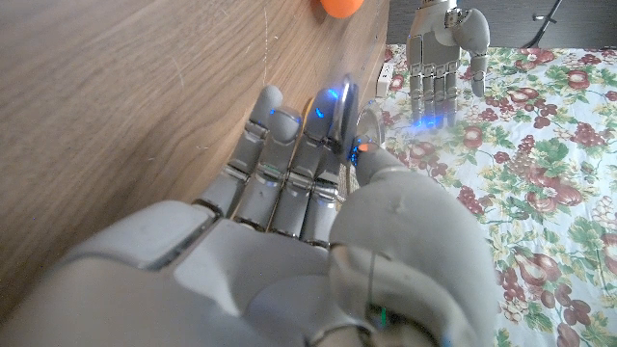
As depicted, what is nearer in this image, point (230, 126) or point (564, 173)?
point (230, 126)

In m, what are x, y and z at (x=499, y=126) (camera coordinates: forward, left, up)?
(0.738, -0.641, 0.172)

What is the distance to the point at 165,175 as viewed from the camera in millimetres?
168

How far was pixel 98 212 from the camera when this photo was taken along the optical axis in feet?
0.441

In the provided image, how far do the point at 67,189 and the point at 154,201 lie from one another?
49 millimetres

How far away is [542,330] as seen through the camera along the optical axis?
0.479m

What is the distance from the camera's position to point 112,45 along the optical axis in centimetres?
12.4

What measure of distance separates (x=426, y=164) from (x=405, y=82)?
0.444 meters

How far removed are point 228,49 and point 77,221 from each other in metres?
0.162

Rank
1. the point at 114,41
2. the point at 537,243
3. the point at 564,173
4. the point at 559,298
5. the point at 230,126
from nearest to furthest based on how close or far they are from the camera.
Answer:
the point at 114,41 < the point at 230,126 < the point at 559,298 < the point at 537,243 < the point at 564,173

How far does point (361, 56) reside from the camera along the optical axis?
2.002 ft

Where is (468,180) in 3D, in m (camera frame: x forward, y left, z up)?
(0.674, -0.486, 0.001)

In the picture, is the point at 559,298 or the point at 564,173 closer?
the point at 559,298

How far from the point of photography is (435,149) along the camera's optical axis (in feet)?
2.472

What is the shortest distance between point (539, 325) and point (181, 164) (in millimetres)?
755

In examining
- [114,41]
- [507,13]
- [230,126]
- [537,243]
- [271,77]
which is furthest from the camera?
[507,13]

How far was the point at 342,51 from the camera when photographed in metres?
0.468

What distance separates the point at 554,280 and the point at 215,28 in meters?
0.812

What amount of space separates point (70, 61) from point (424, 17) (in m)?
0.431

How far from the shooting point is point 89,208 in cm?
13.0

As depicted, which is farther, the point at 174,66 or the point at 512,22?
the point at 512,22

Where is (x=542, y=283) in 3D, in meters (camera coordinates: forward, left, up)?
(0.517, -0.550, -0.228)

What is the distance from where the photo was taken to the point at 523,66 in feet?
2.774
